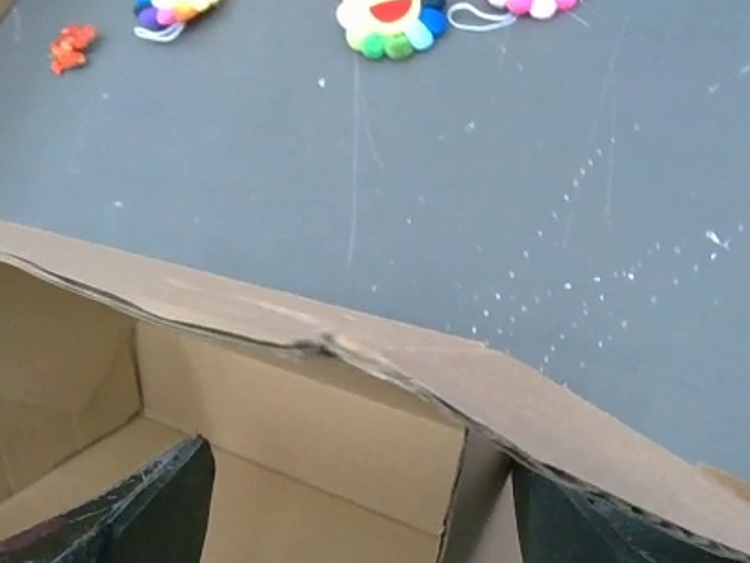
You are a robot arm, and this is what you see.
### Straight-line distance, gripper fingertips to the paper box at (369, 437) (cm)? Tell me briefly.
From the fingertips, the distance to the paper box at (369, 437) comes to 17.4 cm.

